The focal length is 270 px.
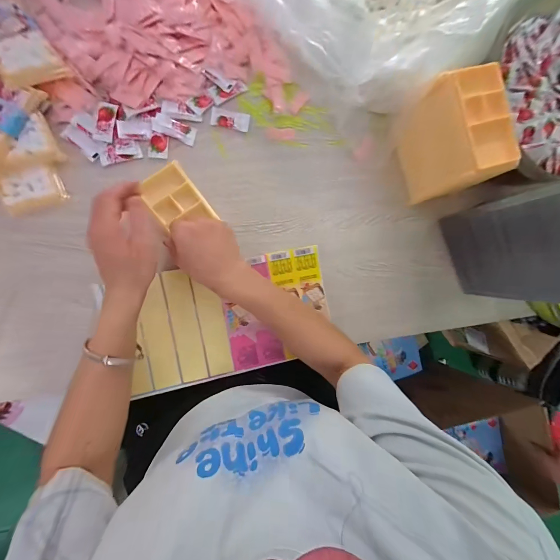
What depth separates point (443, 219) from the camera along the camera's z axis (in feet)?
1.515

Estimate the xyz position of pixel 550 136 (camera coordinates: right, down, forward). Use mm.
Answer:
(433, -230, 436)

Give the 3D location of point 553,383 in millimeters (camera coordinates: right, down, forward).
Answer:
(991, 375, 988)

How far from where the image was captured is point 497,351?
102.0 centimetres

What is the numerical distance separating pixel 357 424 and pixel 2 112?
573 millimetres

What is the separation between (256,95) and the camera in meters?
0.430

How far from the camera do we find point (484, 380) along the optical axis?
113.7 cm

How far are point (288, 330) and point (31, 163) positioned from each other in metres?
0.413

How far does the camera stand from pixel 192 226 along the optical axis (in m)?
0.328

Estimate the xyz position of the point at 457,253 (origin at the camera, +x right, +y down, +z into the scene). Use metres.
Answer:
(0.290, -0.043, 0.444)

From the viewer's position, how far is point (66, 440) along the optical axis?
286 mm

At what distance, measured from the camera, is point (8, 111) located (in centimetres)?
35.2

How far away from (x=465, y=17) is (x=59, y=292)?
68.2 cm

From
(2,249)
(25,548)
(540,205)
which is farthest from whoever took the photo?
(2,249)

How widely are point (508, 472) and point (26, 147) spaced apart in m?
1.511

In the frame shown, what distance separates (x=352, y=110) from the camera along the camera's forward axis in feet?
1.417

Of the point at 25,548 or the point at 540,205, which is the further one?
the point at 540,205

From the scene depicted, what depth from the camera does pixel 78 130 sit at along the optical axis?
15.32 inches

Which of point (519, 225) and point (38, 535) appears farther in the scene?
point (519, 225)

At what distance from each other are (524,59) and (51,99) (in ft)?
2.373

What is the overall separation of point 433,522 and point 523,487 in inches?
44.20

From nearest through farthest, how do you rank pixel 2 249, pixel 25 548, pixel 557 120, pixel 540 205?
pixel 25 548 → pixel 540 205 → pixel 2 249 → pixel 557 120

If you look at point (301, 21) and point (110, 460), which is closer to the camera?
point (110, 460)
